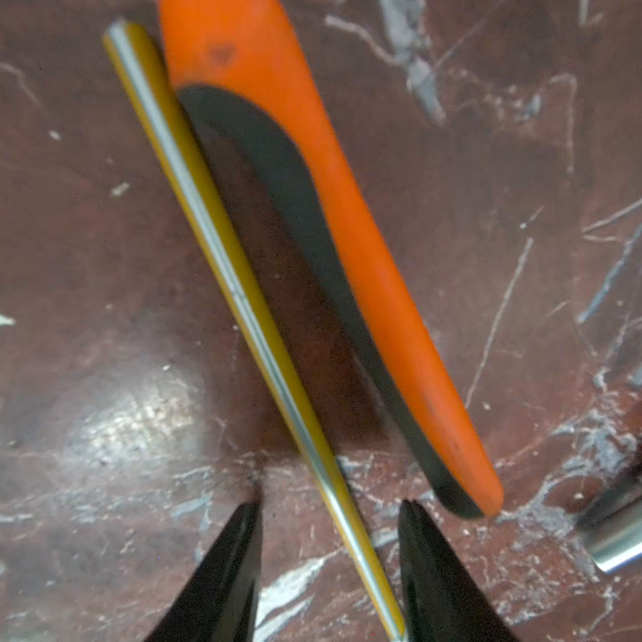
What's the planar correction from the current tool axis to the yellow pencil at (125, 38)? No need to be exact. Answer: 3 centimetres left, 10 centimetres up.
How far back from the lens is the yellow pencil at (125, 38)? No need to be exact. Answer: Approximately 6 centimetres.
